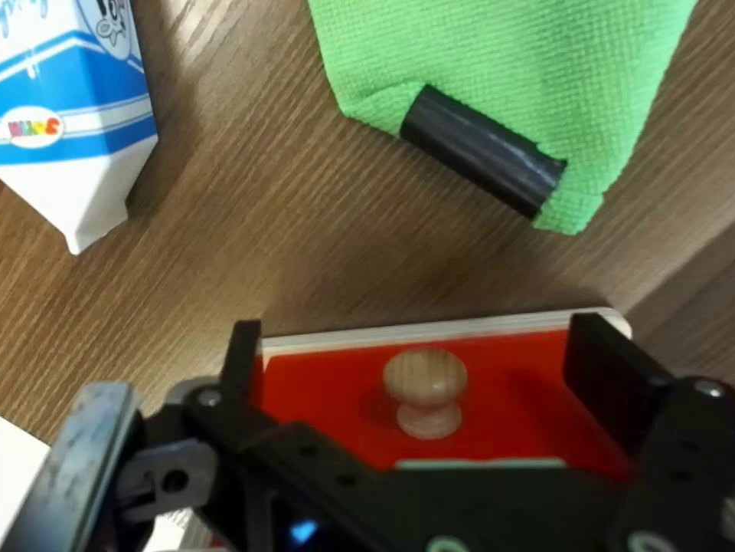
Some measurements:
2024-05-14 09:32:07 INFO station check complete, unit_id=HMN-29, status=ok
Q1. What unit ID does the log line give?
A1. The log line gives the unit ID as HMN-29.

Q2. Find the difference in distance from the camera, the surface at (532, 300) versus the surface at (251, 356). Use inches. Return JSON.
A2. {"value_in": 3.3}

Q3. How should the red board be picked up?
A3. Grip it by the wooden knob.

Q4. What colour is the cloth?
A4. Bright green.

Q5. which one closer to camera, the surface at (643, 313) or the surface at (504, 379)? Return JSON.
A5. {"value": "surface at (504, 379)"}

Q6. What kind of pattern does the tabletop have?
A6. The tabletop has a streaky wood-grain pattern.

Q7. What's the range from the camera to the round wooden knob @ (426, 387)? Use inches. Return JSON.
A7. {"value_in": 6.4}

